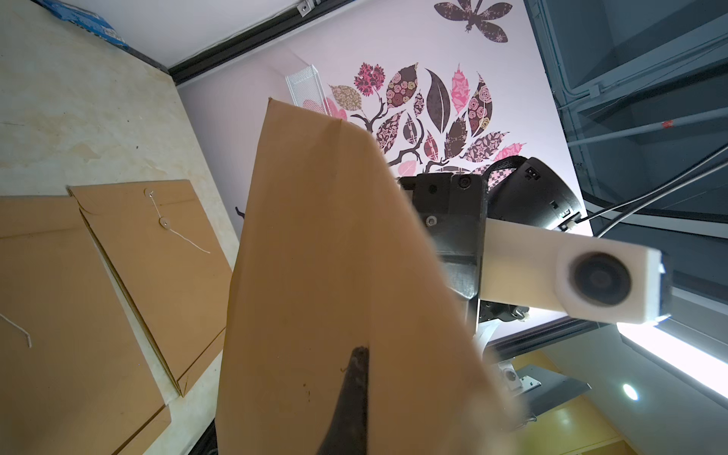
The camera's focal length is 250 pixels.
how far is pixel (226, 246) from pixel (263, 60) in real life
No need to be exact. Write numbers in words. Forty-nine centimetres.
How far is pixel (152, 47) from where the picture was taken? No need to be exact. Write numbers in words. Sixty-one centimetres.
Please compute the straight-line distance between pixel (218, 278) and pixel (450, 22). No need to be exact. Write numbers in words. Eighty-four centimetres.
From where this photo was taken, how far away is pixel (263, 60)? No need to be exact. Write numbers in words. Seventy-one centimetres.
Would you say pixel (218, 278) or pixel (401, 153) is farther from the camera? Pixel (401, 153).
Does pixel (450, 22) lie beyond 30 centimetres of the camera? Yes or no? Yes.
need distance pixel (537, 336) to pixel (152, 47)
No need to be exact. Write numbers in words. One hundred twenty-three centimetres.
